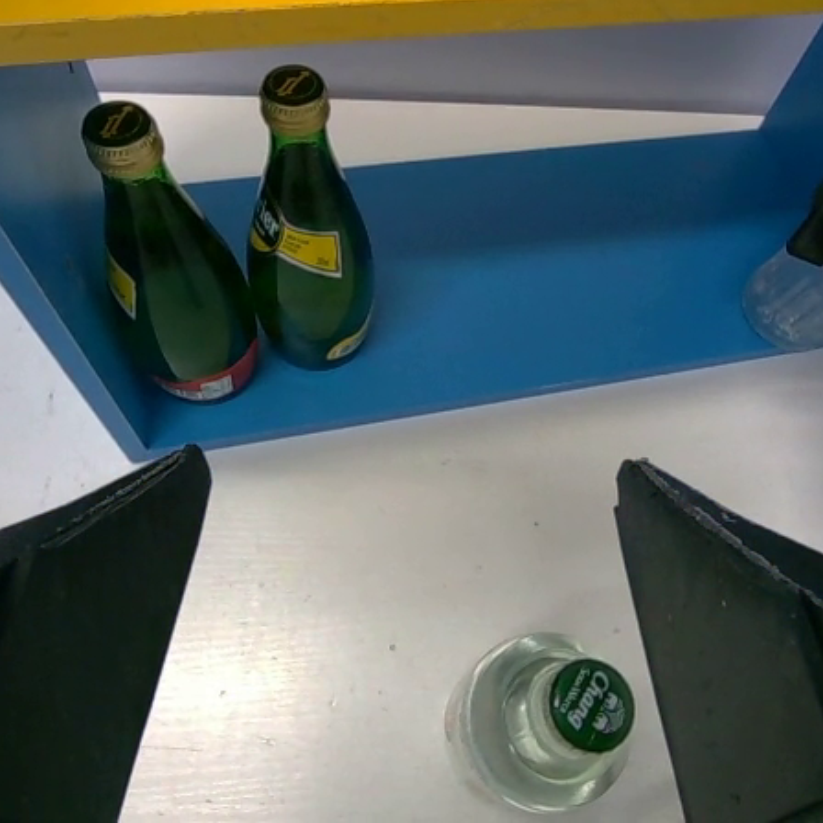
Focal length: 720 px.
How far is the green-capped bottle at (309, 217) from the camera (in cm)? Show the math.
Actual size ≈ 5.3 cm
Endpoints: (254, 217), (360, 217)
Size in pixels = 360 - 254 = 106 px
Depth = focal length × actual size / size in pixels = 720 × 5.3 / 106 = 36.0 cm
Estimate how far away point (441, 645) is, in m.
0.382
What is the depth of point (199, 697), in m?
0.360
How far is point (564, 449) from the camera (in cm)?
44.2
